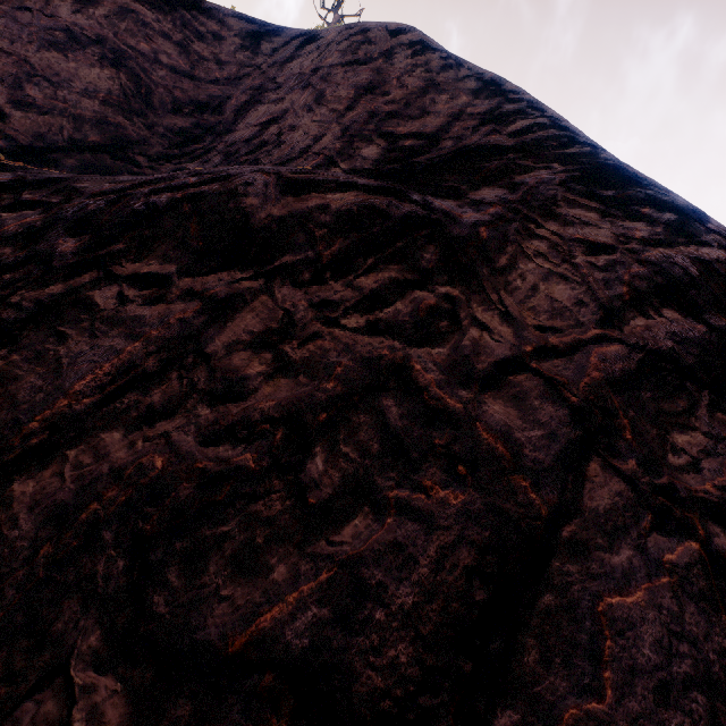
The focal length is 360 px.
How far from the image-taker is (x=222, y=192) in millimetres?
2643

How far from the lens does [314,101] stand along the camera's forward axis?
259 inches

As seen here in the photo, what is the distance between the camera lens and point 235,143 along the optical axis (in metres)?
6.67

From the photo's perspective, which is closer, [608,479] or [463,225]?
[608,479]

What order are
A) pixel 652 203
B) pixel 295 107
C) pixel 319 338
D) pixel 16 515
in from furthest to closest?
pixel 295 107
pixel 652 203
pixel 319 338
pixel 16 515

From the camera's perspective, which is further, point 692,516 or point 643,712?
point 692,516

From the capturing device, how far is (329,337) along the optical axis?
195 cm

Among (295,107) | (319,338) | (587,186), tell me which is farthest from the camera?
(295,107)

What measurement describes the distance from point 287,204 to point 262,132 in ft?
17.1

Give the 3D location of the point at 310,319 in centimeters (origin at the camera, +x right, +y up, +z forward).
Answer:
(-29, 24, 203)

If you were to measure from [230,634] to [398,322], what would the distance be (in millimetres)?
1507

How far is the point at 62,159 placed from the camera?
594cm

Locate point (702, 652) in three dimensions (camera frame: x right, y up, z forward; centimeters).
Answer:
(102, -87, 109)

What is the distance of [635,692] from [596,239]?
2.62 meters

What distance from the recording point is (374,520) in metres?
1.33

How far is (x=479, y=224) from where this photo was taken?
2672 millimetres

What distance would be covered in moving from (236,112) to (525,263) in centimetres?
762

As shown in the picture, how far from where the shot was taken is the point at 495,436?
5.17 ft

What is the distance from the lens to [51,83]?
259 inches

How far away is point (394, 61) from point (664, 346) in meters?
7.52

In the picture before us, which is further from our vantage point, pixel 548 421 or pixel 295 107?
pixel 295 107

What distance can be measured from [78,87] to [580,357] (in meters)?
9.52

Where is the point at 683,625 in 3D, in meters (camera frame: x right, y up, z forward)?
(1.00, -0.82, 1.13)
